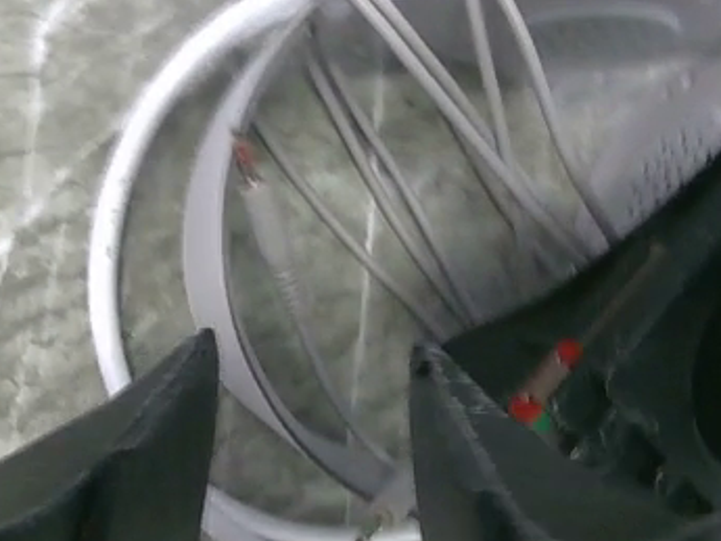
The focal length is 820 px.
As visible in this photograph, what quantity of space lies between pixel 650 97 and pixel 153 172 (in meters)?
0.193

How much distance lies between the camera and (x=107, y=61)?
23.5 centimetres

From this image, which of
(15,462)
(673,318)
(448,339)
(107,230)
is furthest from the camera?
(448,339)

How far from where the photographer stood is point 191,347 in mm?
139

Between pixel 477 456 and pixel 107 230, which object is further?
pixel 107 230

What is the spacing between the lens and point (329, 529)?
243 mm

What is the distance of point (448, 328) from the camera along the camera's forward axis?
0.275 m

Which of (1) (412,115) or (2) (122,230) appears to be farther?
(1) (412,115)

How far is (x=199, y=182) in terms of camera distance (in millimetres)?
230

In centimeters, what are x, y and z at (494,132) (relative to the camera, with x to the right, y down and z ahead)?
(4.8, -4.9, 29.4)

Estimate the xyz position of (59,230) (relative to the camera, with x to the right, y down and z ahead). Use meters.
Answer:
(-0.083, -0.011, 0.224)

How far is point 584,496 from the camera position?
0.084 metres

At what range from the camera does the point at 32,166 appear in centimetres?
22.2

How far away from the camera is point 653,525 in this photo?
7.3cm

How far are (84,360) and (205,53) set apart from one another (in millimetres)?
93

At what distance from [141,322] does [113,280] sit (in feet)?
0.047

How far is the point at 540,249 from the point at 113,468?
0.753 feet

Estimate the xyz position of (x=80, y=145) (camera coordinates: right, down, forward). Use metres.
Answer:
(-0.079, -0.035, 0.229)

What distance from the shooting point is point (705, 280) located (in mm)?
160

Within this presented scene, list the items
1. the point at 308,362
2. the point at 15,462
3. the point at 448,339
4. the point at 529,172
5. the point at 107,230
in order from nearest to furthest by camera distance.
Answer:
1. the point at 15,462
2. the point at 107,230
3. the point at 308,362
4. the point at 448,339
5. the point at 529,172

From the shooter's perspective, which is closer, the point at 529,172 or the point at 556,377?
the point at 556,377

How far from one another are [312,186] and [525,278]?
0.086m

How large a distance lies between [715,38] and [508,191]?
0.272 feet
